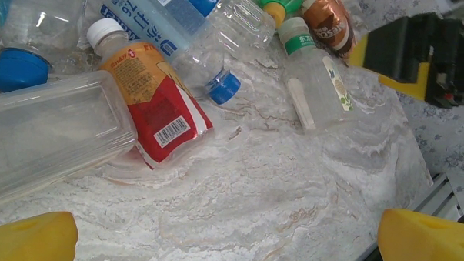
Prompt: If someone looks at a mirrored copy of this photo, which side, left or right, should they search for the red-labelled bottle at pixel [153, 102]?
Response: Right

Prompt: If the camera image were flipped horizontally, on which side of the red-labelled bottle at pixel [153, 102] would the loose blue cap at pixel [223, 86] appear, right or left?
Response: Left

